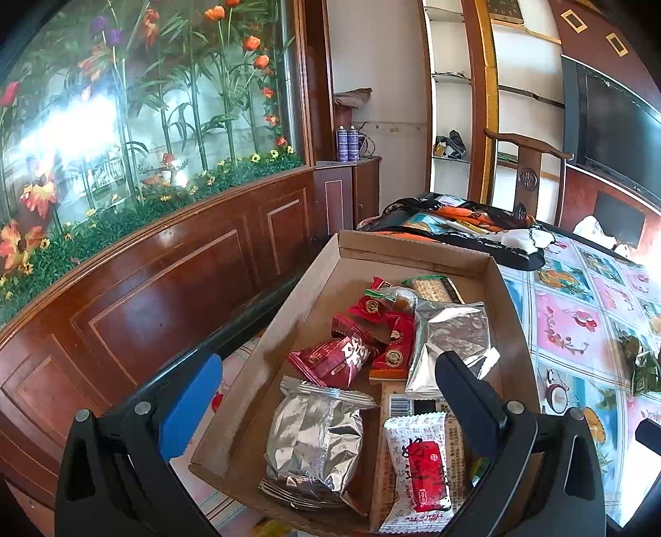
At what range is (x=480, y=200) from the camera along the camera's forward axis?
1264 mm

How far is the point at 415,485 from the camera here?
0.292ft

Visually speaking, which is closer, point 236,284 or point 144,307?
point 144,307

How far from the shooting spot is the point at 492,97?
36.98 inches

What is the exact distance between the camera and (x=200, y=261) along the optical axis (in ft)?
2.849

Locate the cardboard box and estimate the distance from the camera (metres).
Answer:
(413, 250), 0.304 metres

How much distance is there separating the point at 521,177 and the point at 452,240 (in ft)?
2.890

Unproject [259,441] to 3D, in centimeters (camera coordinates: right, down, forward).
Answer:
(-5.0, 11.7, 15.0)

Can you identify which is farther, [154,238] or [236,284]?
[236,284]

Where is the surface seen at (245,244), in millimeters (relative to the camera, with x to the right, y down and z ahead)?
(-360, -144, 1046)

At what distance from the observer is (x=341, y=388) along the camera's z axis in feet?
0.553

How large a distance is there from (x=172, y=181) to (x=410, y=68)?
5.048 feet

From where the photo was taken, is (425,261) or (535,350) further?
(425,261)

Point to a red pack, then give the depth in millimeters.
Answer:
(337,359), 172 millimeters

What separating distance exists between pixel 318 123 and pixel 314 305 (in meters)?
1.480

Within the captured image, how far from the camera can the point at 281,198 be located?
1.158m

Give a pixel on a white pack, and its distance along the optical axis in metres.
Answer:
(419, 463), 0.099 metres

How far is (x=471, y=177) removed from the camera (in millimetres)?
1231

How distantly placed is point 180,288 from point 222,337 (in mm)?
723

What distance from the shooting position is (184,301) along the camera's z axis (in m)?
0.840

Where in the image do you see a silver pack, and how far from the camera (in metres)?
[312,438], 0.130 metres
